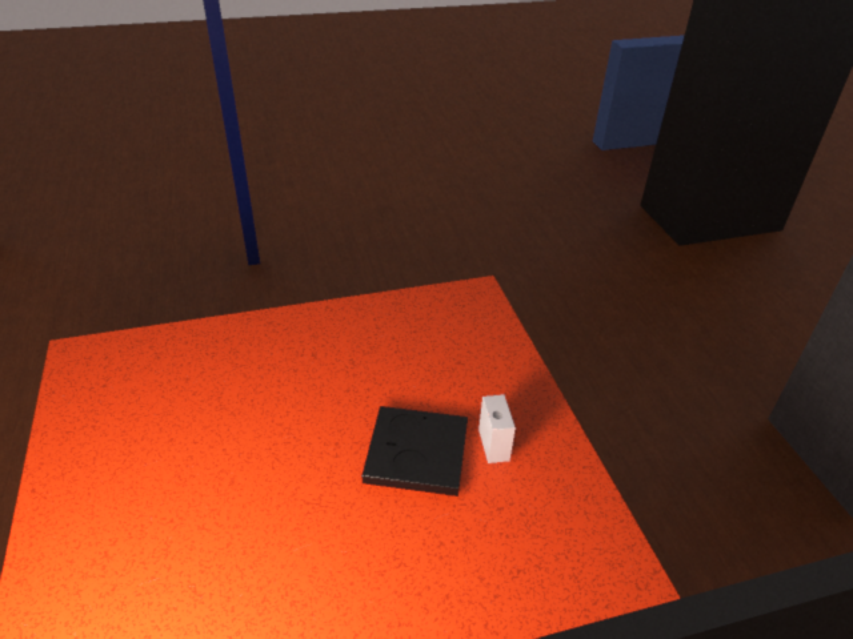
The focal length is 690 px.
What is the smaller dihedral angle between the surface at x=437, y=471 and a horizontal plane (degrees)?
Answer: 0
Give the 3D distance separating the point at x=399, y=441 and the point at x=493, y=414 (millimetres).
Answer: 152
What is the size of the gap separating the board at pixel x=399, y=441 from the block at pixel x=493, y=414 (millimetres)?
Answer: 20
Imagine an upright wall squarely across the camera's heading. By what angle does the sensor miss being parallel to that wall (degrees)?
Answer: 40
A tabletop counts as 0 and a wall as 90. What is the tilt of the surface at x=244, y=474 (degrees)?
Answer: 0
